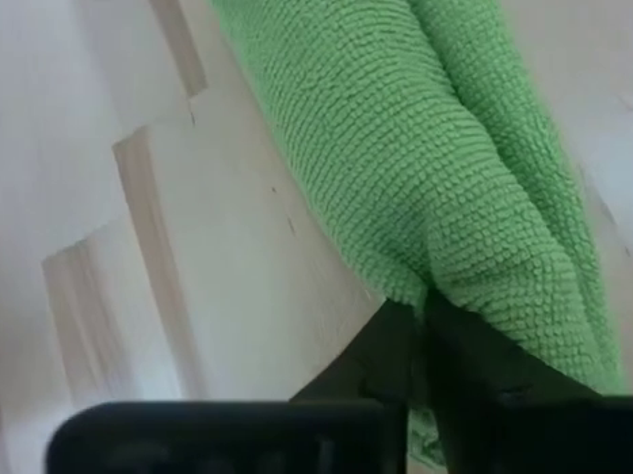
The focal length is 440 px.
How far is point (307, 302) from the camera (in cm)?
11.9
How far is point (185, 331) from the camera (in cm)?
12.8
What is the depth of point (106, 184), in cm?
14.2
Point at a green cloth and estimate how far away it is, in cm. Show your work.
Location: (405, 113)
Edge pixels: (324, 228), (552, 123)
Apparent size = √((552 - 324)² + (228 - 123)²) = 251 px
Real size ≈ 5.9 cm
Depth = focal length × real size / apparent size = 440 × 5.9 / 251 = 10.3 cm
